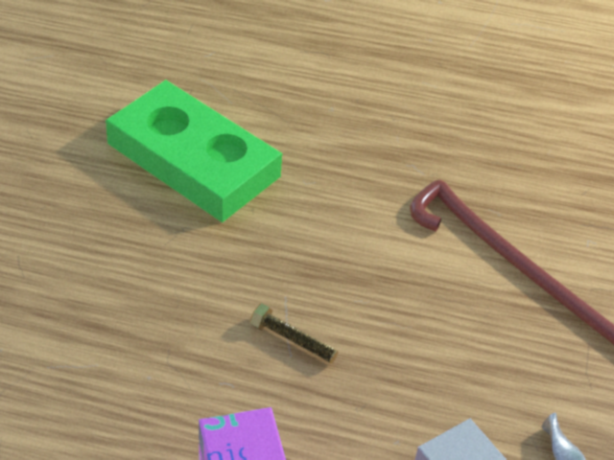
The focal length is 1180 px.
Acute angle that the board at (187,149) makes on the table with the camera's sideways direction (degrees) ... 40 deg
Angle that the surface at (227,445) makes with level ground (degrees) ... 0 deg
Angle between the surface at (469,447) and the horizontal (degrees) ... 0 deg
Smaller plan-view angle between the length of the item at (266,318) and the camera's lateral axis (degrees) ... 32 deg
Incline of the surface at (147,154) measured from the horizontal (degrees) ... 89 deg
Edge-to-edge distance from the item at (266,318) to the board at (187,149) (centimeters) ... 5 centimetres
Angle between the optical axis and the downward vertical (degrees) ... 42 deg
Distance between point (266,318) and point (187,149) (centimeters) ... 9 centimetres
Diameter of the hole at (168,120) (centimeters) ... 2 centimetres
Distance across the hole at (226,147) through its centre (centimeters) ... 2 centimetres
